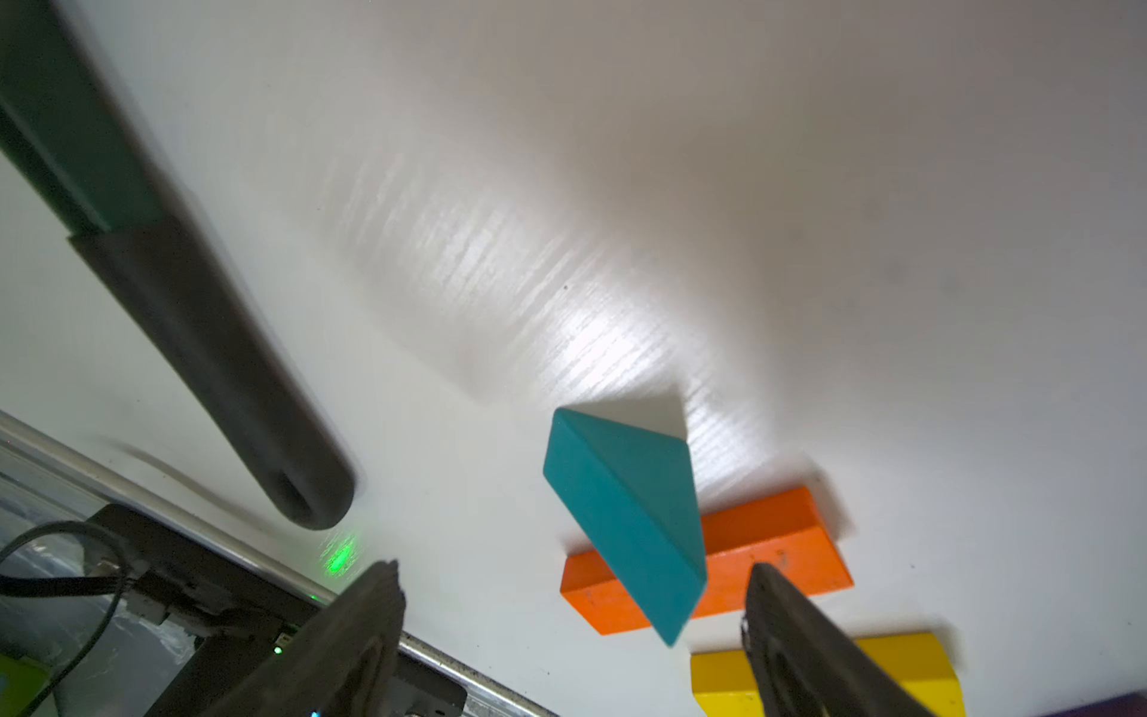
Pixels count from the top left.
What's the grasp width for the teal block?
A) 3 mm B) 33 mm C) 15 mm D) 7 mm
B

